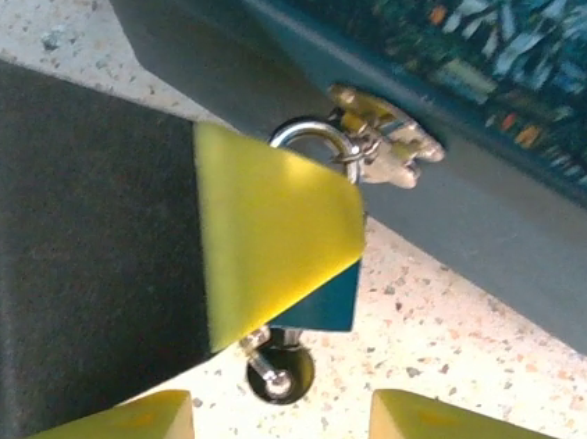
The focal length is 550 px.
(1) if the hand moves 1 centimetre straight ahead, does it still fall short of the grey box at 493,0
Return a boolean.
Solution: True
(2) if the hand moves 3 centimetres straight ahead, does it still fall short of the key at 283,375
Return a boolean.
Solution: False
(3) if the hand moves 3 centimetres straight ahead, does it still fall short of the small blue padlock at 330,296
Return a boolean.
Solution: False
(4) Using the camera on the wrist, should the hand be nudged up or down to point right at the grey box at 493,0? Tell me briefly.
Solution: Up in the wrist-cam view.
(5) how do i move the hand so it points straight at the small blue padlock at 330,296, left/right and up/down
No need to be exact. Answer in a sentence.
Solution: 1 centimetre to the right and 1 centimetre up should do it.
(6) what sideways move puts the gripper in line with the grey box at 493,0? No need to be exact. Tell me briefly.
Solution: Estimate: 4 centimetres to the right.
